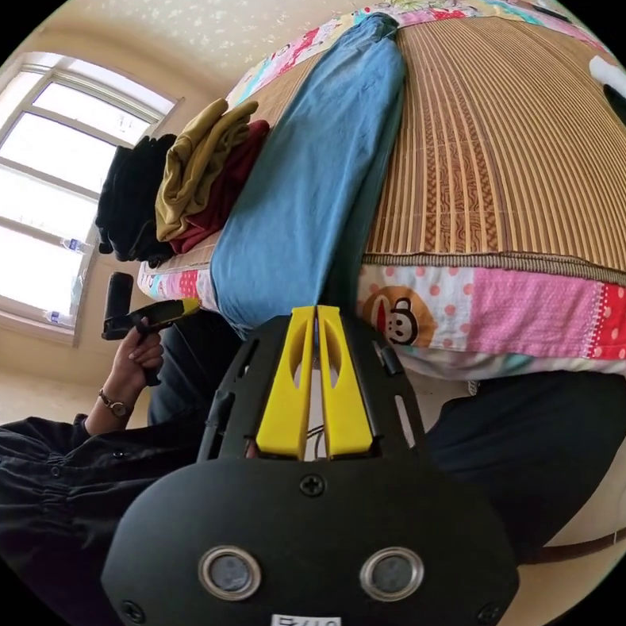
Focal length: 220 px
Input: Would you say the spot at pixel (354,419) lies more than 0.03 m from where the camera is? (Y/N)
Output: Y.
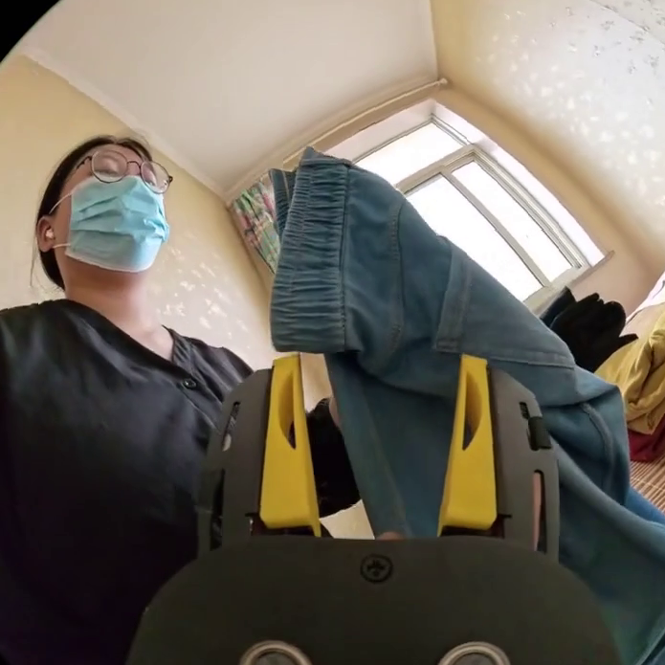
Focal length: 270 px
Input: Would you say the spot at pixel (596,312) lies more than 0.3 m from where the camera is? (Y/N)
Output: Y.
